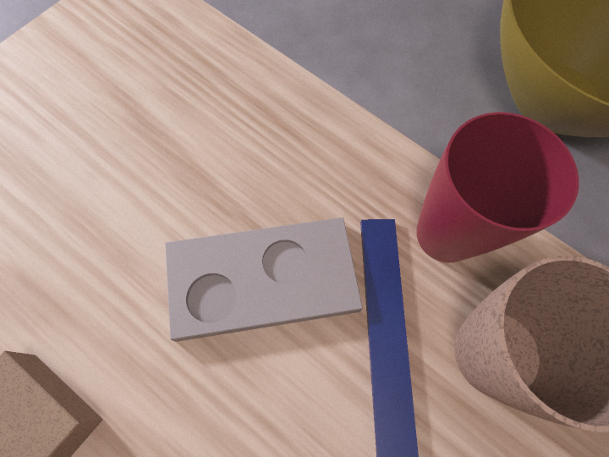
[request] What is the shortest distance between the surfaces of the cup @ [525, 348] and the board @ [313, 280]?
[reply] Roughly 6.5 centimetres
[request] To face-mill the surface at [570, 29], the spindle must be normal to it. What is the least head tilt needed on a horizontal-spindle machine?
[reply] Roughly 35 deg
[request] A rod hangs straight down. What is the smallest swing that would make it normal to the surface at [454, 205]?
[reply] Roughly 87 deg
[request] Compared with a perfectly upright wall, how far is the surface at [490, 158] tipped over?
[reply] Roughly 7 deg
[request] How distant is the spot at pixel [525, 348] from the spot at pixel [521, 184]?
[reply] Roughly 11.3 centimetres
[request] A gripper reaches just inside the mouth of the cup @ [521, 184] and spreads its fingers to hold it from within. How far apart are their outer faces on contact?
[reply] Roughly 6.9 centimetres
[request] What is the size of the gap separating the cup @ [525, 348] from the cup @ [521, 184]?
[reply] Roughly 1.4 centimetres
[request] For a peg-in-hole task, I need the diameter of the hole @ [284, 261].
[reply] Roughly 3.2 centimetres
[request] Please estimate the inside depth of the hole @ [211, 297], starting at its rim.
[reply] Roughly 0.6 centimetres
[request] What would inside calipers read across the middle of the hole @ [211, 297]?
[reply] Roughly 3.4 centimetres
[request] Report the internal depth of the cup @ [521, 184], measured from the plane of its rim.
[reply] Roughly 10.0 centimetres
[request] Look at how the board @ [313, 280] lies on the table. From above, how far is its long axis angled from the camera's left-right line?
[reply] Roughly 9 deg
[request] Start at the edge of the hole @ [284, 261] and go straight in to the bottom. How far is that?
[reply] Roughly 0.5 centimetres
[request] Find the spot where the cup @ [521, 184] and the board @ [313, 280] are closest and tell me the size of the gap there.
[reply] Roughly 5.2 centimetres
